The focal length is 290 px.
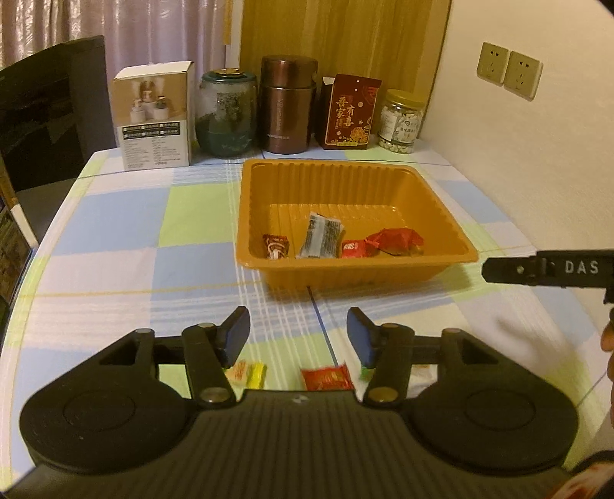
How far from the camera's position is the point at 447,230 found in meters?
0.339

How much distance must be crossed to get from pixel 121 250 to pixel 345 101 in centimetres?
48.6

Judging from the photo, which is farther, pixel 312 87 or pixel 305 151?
pixel 305 151

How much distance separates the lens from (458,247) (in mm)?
316

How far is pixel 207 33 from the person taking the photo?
39.46 inches

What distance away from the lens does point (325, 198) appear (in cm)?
43.6

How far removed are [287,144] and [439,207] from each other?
0.325 metres

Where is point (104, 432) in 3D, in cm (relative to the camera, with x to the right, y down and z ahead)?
(-4.1, 4.0, 3.9)

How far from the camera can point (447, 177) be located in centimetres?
58.3

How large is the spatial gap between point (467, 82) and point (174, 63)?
2.112 feet

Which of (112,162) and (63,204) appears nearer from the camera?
(63,204)

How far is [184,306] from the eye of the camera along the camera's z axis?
28.2 centimetres

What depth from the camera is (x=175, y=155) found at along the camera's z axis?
0.472 meters

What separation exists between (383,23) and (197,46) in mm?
963

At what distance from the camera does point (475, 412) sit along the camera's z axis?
47mm

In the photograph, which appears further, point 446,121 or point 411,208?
point 446,121

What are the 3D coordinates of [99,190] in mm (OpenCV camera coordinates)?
(-357, -94, 414)

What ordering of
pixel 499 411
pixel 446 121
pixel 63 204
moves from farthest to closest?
pixel 446 121 → pixel 63 204 → pixel 499 411

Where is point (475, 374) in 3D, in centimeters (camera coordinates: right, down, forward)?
(4.7, 3.5, 6.0)

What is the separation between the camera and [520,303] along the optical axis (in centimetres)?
32.3

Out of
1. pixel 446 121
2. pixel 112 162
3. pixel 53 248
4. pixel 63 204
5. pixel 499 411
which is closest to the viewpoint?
pixel 499 411

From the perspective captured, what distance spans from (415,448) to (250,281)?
291 mm

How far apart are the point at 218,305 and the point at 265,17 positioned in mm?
542
